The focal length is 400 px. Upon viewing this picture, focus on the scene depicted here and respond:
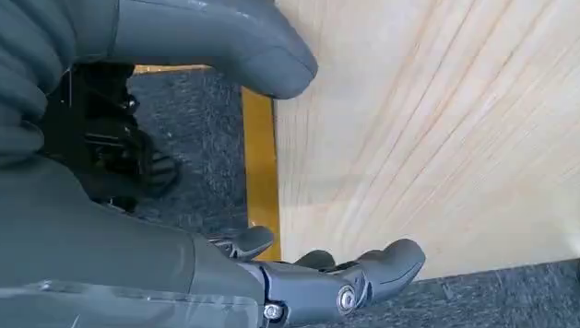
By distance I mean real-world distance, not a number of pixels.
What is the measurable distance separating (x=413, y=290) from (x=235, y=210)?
36.9 cm

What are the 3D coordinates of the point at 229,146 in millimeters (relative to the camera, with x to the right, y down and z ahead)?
(-116, -34, 785)

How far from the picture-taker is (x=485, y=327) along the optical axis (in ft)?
2.41

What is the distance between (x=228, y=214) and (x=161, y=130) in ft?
0.70

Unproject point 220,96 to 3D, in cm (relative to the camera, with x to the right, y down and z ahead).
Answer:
(-14.1, -14.1, 83.2)

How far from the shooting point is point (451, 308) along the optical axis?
2.452 ft

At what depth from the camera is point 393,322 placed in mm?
730

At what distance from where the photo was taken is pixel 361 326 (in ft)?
2.38

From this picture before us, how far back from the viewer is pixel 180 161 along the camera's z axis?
0.76 m

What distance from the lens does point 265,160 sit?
2.559 ft

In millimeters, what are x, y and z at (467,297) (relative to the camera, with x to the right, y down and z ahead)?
(345, 258, 758)

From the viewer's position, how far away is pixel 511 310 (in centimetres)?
75.1

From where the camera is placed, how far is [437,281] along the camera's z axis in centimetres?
76.5

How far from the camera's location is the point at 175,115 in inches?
31.69
